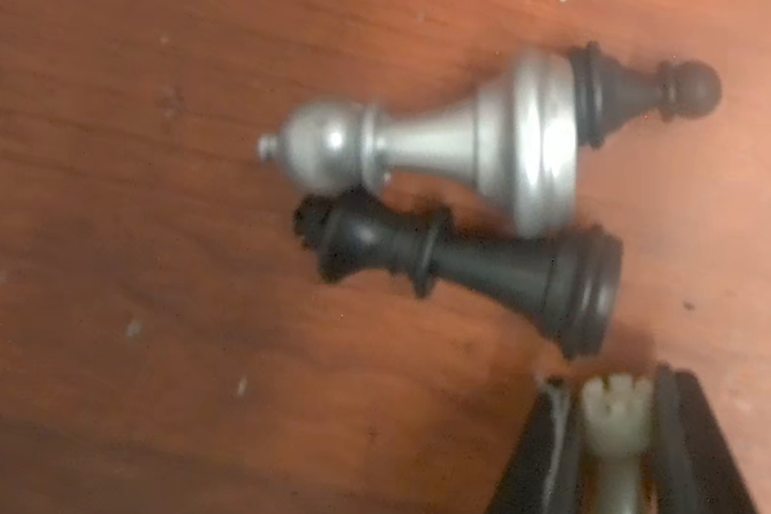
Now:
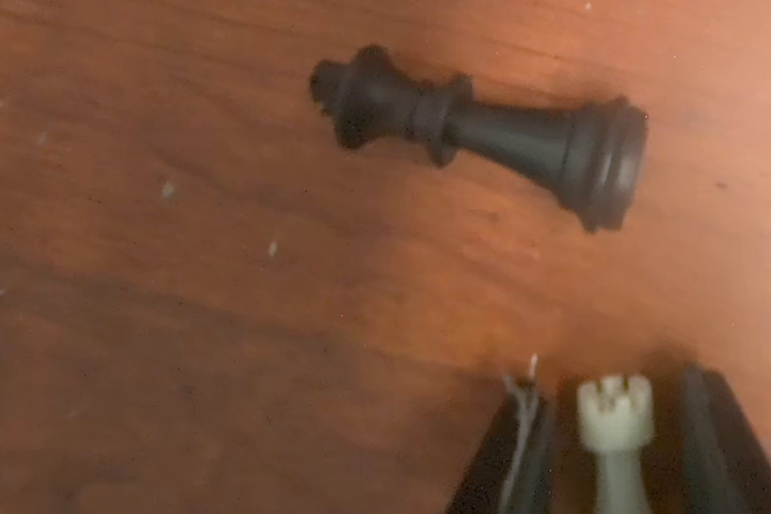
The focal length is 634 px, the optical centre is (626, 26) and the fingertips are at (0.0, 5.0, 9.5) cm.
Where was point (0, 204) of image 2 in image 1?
out of view
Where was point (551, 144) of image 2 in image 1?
[533, 275]
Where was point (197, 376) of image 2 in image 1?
out of view
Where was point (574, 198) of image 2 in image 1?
[554, 327]
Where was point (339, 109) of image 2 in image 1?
[324, 245]
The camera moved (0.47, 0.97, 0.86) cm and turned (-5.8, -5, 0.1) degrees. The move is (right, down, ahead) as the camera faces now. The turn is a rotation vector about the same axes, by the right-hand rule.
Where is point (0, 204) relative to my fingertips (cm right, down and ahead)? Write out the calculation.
Match in image 1: out of view, so can't triangulate
Depth by eye ≈ 10.1 cm
Right of the camera = (x − centre x) × depth ÷ focal length = (0 − 626) × 10.1 ÷ 634 = -10.0 cm
Down from the camera = (y − centre y) × depth ÷ focal length = (204 − 26) × 10.1 ÷ 634 = 2.8 cm
From the fingertips = (right, down, depth) − fingertips = (-10.0, 2.8, 10.1) − (0.0, 5.0, 9.5) = (-10.0, -2.2, 0.6) cm
If I closed now, would that point be between the fingertips? no
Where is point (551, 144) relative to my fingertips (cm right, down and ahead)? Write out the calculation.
Match in image 1: (533, 275)
Lens distortion: small, but non-square pixels can throw off triangulation
Depth by eye ≈ 8.8 cm
Right of the camera = (x − centre x) × depth ÷ focal length = (551 − 626) × 8.8 ÷ 634 = -1.0 cm
Down from the camera = (y − centre y) × depth ÷ focal length = (144 − 26) × 8.8 ÷ 634 = 1.6 cm
From the fingertips = (right, down, depth) − fingertips = (-1.0, 1.6, 8.8) − (0.0, 5.0, 9.5) = (-1.0, -3.4, -0.7) cm
If I closed now, would that point be between the fingertips? no
